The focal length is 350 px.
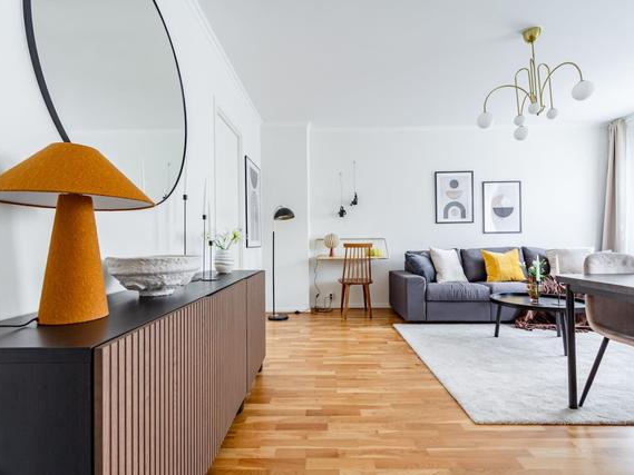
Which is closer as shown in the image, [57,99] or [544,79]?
[57,99]

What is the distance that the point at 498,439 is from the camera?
63.3 inches

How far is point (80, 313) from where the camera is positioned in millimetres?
892

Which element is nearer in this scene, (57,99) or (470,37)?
(57,99)

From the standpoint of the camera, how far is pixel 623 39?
2.66 metres

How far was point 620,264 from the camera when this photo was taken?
2.05m

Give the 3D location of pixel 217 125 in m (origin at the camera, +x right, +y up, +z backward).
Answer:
(-0.80, 0.91, -2.88)

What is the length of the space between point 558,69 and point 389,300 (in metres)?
3.21

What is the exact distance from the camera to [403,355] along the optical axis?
283cm

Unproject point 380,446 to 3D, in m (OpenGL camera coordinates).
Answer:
(0.29, -0.95, -1.58)

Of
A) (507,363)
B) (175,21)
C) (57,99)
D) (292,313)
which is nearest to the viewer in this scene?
(57,99)

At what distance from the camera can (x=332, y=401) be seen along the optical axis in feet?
6.66

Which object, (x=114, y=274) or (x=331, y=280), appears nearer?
(x=114, y=274)

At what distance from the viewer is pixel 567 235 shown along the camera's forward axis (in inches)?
189

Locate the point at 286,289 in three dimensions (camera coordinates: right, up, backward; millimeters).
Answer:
(-391, -691, -4670)

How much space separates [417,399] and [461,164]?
379 cm

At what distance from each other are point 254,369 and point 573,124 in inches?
210

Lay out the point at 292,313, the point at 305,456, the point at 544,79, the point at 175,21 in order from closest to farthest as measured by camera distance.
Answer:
the point at 305,456 < the point at 175,21 < the point at 544,79 < the point at 292,313

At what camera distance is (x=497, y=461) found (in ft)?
4.77

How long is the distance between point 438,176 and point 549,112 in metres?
2.22

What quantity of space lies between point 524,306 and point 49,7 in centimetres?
337

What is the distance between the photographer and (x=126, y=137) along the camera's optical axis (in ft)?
4.84

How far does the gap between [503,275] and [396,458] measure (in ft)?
10.9
